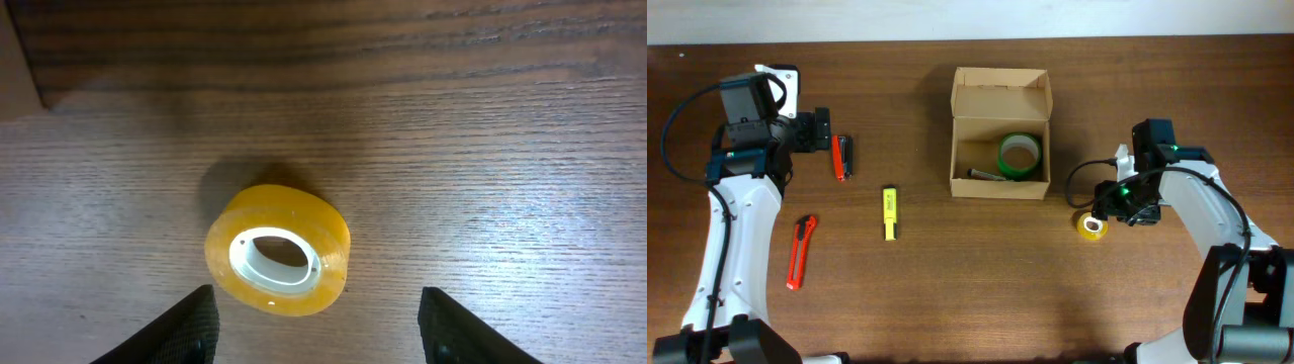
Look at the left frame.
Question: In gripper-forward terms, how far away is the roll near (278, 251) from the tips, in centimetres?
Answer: 5.1 cm

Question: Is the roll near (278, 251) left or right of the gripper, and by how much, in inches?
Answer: 0.8 in to the left

